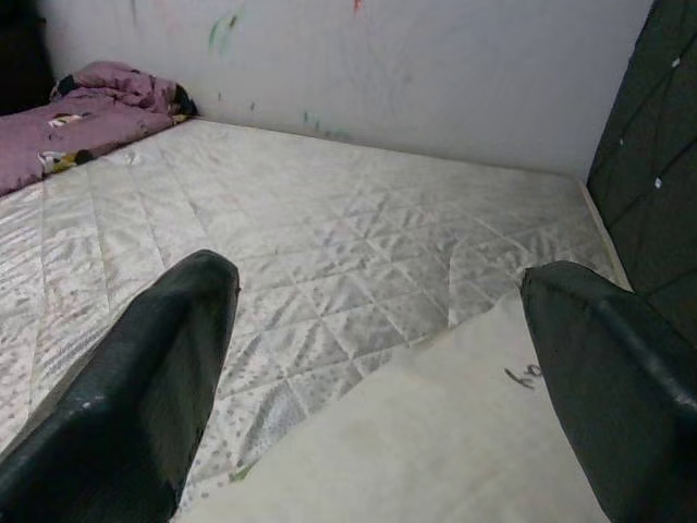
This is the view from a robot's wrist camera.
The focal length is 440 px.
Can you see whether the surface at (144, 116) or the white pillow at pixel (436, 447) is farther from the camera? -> The surface at (144, 116).
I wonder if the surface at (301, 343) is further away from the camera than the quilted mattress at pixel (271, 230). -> Nope.
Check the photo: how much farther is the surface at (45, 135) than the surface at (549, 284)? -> 111.5 centimetres.
